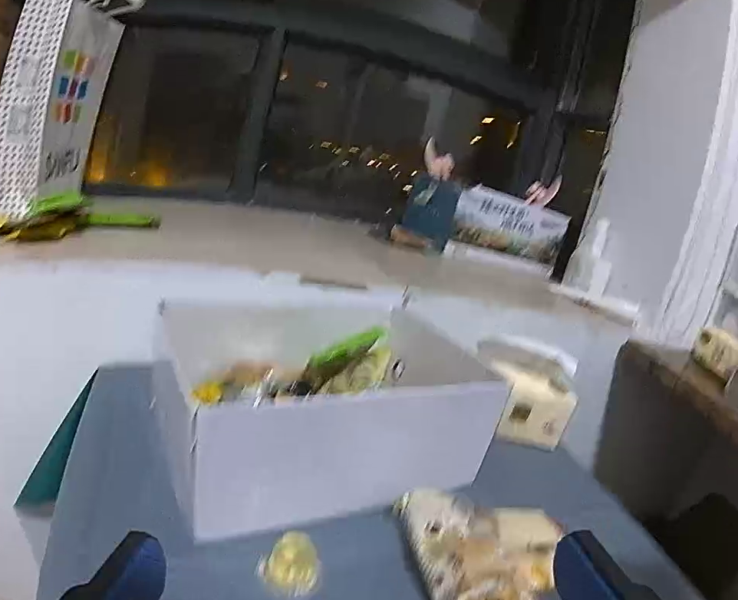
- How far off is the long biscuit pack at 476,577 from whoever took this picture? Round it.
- 10 in
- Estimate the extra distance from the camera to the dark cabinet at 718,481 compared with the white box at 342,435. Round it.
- 27 in
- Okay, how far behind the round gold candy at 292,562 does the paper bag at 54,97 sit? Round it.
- 13 in
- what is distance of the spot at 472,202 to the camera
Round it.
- 37 in
